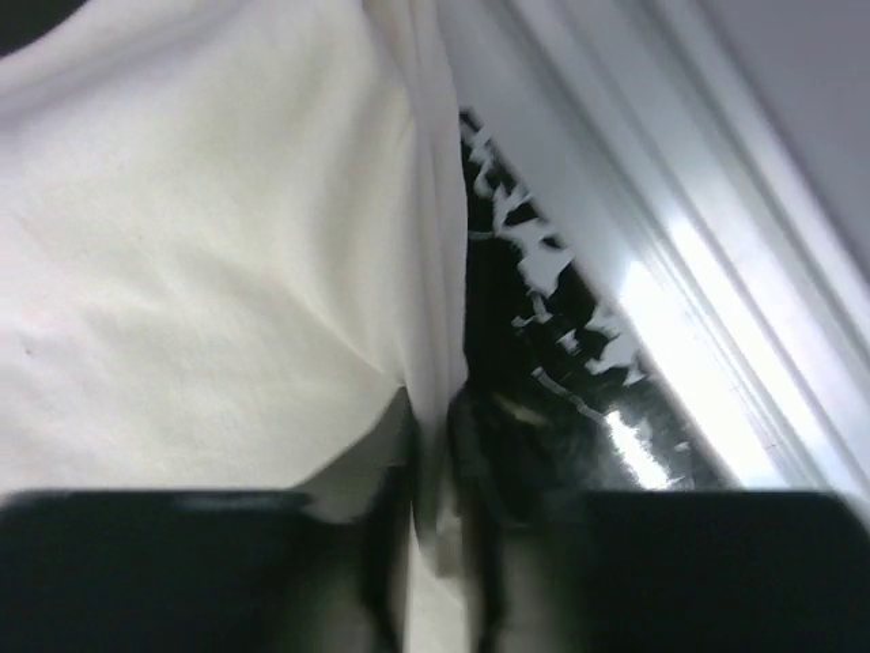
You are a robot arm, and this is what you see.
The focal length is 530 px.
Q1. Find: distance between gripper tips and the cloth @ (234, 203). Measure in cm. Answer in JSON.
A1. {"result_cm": 7.5}

